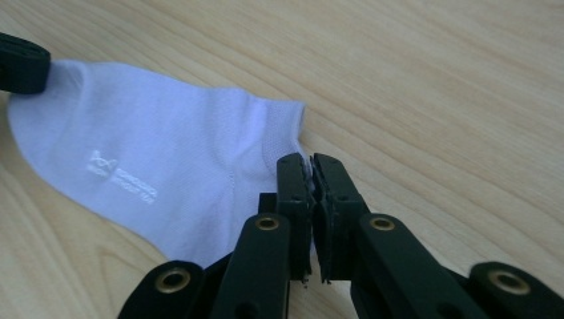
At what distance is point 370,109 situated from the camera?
0.151 metres

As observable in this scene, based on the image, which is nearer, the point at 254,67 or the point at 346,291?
the point at 346,291

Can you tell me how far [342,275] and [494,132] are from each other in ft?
0.372

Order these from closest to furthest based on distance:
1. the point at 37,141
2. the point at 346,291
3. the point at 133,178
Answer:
the point at 346,291 → the point at 133,178 → the point at 37,141

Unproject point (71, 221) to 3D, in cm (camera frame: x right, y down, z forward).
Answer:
(-10.2, 3.0, 13.9)

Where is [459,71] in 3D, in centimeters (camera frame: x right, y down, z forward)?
(9.7, -4.8, 15.6)

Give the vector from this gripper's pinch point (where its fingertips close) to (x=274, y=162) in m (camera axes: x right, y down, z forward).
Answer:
(-0.012, -0.005, 0.003)

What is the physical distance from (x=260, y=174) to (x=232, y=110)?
40 millimetres

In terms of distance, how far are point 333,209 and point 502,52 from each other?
0.156 meters

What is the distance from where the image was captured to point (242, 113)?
0.137 m

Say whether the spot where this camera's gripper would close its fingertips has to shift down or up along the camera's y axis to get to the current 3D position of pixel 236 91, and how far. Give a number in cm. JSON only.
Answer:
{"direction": "up", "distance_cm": 4.2}

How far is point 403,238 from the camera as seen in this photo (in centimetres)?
6.5

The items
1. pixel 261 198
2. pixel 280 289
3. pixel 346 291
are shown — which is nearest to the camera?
pixel 280 289

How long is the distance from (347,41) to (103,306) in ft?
0.606

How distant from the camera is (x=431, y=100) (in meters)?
0.149

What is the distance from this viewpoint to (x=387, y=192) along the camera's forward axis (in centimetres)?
12.9

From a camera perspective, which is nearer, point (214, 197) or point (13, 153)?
point (214, 197)

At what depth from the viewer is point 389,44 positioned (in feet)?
0.563

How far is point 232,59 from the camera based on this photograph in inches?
7.10

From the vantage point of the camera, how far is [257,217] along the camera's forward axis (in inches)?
2.88

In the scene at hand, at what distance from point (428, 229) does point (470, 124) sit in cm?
6.0

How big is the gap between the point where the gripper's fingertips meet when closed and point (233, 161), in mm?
32

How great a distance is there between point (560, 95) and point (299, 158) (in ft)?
0.463

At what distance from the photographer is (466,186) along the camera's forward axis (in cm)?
12.6

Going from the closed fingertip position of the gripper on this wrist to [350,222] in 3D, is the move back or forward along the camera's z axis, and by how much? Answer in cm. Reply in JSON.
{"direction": "back", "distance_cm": 3.7}

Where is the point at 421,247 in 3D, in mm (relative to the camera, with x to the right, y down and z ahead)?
(30, 19, 62)

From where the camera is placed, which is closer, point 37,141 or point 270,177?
point 270,177
